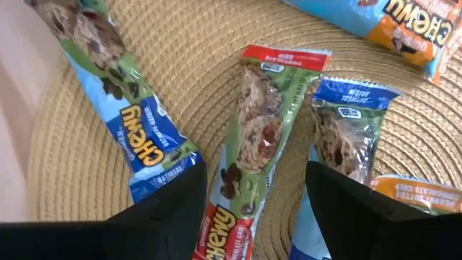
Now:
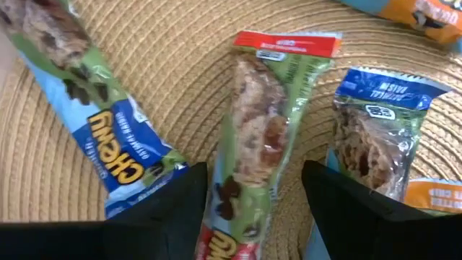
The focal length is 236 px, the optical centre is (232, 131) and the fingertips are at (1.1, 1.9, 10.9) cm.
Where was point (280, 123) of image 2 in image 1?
[276, 122]
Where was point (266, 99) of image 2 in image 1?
[265, 102]
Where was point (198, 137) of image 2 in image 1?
[209, 131]
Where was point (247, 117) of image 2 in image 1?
[250, 116]
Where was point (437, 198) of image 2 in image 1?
[401, 192]
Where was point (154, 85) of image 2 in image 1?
[175, 85]
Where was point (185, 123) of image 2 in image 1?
[199, 119]
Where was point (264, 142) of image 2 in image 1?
[262, 137]
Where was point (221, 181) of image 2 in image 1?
[226, 167]
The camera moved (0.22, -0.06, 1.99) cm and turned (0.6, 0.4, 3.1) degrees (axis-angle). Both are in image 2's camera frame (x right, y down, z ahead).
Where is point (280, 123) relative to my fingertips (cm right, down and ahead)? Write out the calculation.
Same point in image 1: (276, 122)
Lens distortion: small
With the camera's turn undone = (276, 122) rotated by (-0.6, -0.4, -3.1) degrees = (274, 122)
Parallax in x = 274 − 280 = -6 px, too small to triangulate
Depth by eye ≈ 8.9 cm
Right of the camera = (x − centre x) × depth / focal length = (280 − 232) × 8.9 / 236 = 1.8 cm
Down from the camera = (y − centre y) × depth / focal length = (123 − 131) × 8.9 / 236 = -0.3 cm
Offset = (right, down, depth) − fingertips = (1.8, -0.3, 8.9) − (1.1, 1.9, 10.9) = (0.7, -2.2, -2.0) cm
Is that point where the fingertips would close? no
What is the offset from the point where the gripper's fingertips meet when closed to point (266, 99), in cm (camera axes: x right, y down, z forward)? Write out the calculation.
Same point in image 1: (265, 102)
Lens distortion: small
With the camera's turn undone = (265, 102) rotated by (-0.6, -0.4, -3.1) degrees = (262, 103)
Parallax in x = 262 − 266 = -4 px, too small to triangulate
Depth by eye ≈ 9.0 cm
Right of the camera = (x − centre x) × depth / focal length = (266 − 232) × 9.0 / 236 = 1.3 cm
Down from the camera = (y − centre y) × depth / focal length = (99 − 131) × 9.0 / 236 = -1.2 cm
Offset = (right, down, depth) − fingertips = (1.3, -1.2, 9.0) − (1.1, 1.9, 10.9) = (0.2, -3.1, -1.9) cm
Is that point where the fingertips would close? no
